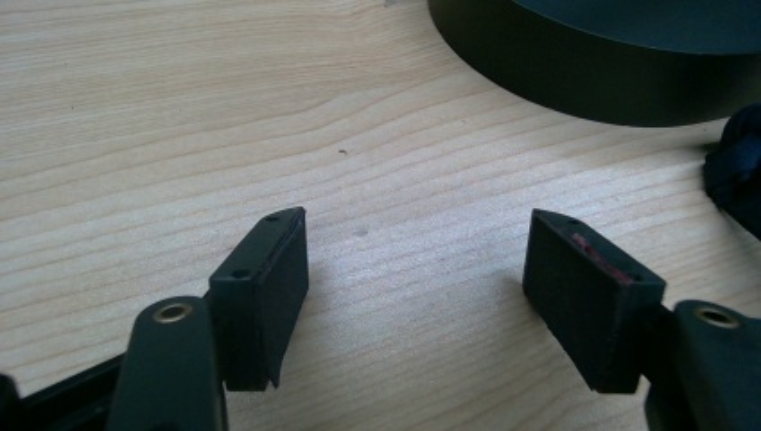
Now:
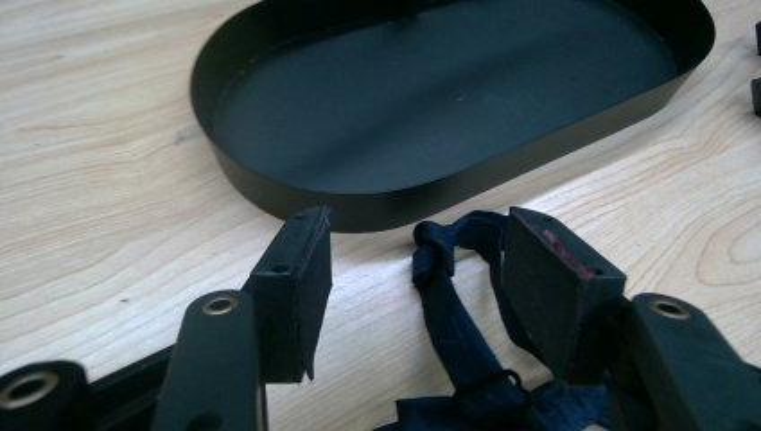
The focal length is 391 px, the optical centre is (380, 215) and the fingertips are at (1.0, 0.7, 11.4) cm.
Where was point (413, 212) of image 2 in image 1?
[701, 112]
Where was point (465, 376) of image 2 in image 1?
out of view
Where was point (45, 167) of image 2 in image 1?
[247, 12]
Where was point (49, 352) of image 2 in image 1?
[263, 191]
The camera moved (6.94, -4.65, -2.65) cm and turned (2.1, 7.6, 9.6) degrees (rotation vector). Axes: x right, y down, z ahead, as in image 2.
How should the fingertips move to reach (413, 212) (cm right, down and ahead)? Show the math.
Match in image 1: (701, 112)
Lens distortion: small
Without the rotation = (701, 112) rotated by (-2.1, -7.6, -9.6) degrees = (602, 93)
Parallax in x = 602 - 413 = 189 px
Pixels from centre = 602 - 380 = 222 px
Depth = (focal length * move right - pixels from centre * move ahead) / parallax = (391 * 6.94 - 222 * (-2.65)) / 189 = (2713.54 - (-588.3)) / 189 = 3301.84 / 189 = 17.5 cm
Right of the camera = (x - centre x) * depth / focal length = (413 - 380) * 17.5 / 391 = 1.5 cm
Down from the camera = (y - centre y) * depth / focal length = (212 - 215) * 17.5 / 391 = -0.1 cm
Offset = (right, down, depth) - fingertips = (1.5, -0.1, 17.5) - (1.0, 0.7, 11.4) = (0.5, -0.8, 6.1) cm
Between the fingers? no
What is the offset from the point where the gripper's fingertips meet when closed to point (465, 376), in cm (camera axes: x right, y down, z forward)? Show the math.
Match in image 1: out of view, so can't triangulate
Estimated depth ≈ 10.7 cm
Right of the camera = (x - centre x) * depth / focal length = (465 - 380) * 10.7 / 391 = 2.3 cm
Down from the camera = (y - centre y) * depth / focal length = (376 - 215) * 10.7 / 391 = 4.4 cm
Offset = (right, down, depth) - fingertips = (2.3, 4.4, 10.7) - (1.0, 0.7, 11.4) = (1.3, 3.7, -0.7) cm
Between the fingers? no
